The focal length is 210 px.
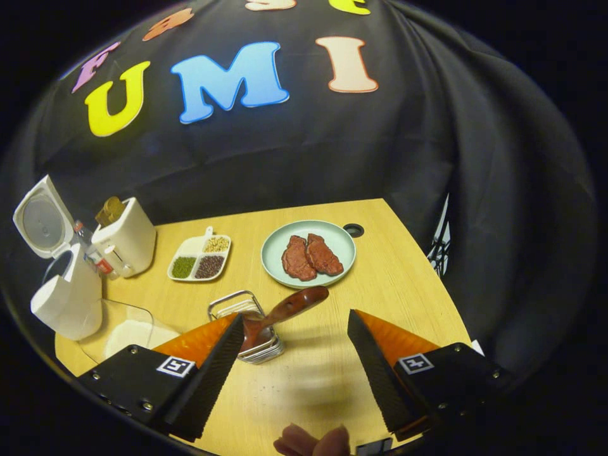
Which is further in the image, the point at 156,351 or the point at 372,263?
the point at 372,263

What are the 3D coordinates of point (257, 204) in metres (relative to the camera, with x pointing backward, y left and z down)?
(-0.667, 0.155, -0.088)

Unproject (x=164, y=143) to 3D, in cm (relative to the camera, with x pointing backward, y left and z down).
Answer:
(-49.3, 44.6, -31.7)

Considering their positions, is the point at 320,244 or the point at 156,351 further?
the point at 320,244

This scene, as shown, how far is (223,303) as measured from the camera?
1.133ft

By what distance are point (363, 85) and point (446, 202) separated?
0.517m

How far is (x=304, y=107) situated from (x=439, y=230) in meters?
0.672

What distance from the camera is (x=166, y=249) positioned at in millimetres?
488

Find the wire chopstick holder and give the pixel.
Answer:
(270, 349)

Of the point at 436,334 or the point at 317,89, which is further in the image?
the point at 317,89

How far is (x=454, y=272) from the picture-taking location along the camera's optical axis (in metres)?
0.575

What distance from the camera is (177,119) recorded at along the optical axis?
45.7cm

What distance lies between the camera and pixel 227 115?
487mm

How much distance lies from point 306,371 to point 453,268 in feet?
2.112

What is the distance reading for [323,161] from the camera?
59.6 centimetres

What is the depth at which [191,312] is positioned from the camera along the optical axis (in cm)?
32.6

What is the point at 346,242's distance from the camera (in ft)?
1.460

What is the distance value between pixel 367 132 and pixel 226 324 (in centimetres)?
64.2
